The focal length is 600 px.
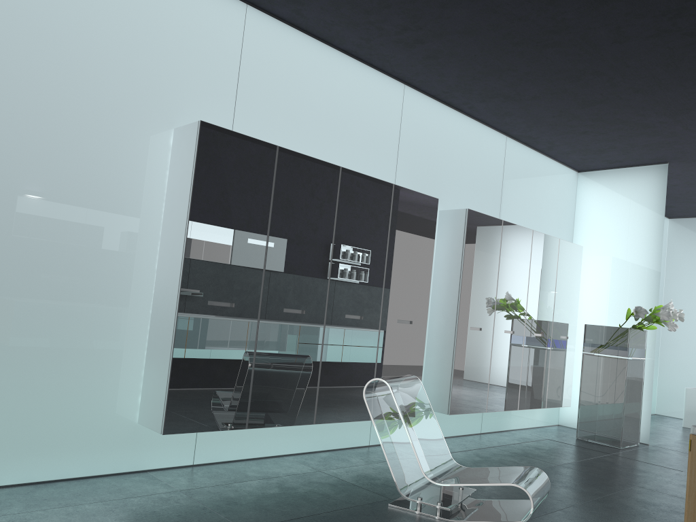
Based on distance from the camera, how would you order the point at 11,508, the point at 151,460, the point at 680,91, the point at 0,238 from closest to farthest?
the point at 11,508 < the point at 0,238 < the point at 151,460 < the point at 680,91

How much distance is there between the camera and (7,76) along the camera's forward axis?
3.78 metres

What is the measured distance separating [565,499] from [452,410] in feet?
5.56

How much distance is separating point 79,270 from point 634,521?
14.4 ft

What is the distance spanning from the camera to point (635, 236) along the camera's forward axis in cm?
835

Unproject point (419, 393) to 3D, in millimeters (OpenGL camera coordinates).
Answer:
(562, -938, -4723)

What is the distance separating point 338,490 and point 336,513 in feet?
1.71

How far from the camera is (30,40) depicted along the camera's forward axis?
12.7ft

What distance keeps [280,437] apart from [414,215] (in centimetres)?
244

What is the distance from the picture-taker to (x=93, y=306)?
4.18 meters

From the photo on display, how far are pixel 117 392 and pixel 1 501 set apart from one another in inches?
38.5

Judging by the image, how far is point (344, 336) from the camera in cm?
529

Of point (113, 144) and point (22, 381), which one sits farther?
point (113, 144)

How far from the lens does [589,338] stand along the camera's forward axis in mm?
7843

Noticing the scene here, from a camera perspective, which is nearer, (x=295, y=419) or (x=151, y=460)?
(x=151, y=460)

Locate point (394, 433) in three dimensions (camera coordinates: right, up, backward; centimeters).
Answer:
(35, -120, -455)

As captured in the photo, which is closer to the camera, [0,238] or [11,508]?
[11,508]

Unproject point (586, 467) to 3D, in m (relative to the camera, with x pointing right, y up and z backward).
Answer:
(2.43, -1.98, -6.15)

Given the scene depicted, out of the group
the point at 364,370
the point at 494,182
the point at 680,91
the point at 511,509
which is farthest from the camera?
the point at 494,182

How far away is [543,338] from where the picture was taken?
25.2ft

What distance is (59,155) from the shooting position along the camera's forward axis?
4007 millimetres

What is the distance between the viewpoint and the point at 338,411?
17.2 feet

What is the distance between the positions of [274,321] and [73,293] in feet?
4.81
